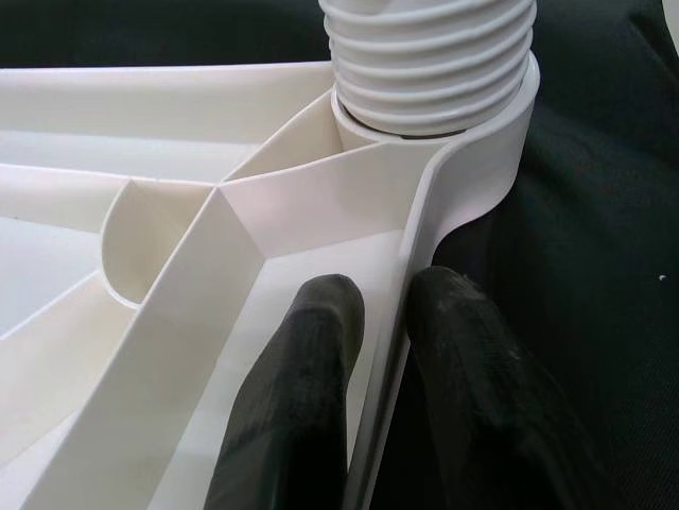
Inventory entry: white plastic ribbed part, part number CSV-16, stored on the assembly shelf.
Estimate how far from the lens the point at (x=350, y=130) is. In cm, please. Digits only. 13.6
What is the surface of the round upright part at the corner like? It has raised rings running around it.
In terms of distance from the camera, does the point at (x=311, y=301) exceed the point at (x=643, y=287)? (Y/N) N
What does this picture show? Two dark gripper fingers hold the edge of a white plastic piece with raised ribs and a ridged round part at its corner, with dark fabric around it.
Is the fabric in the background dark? Yes, it is dark.
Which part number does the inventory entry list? The inventory entry lists part number CSV-16.
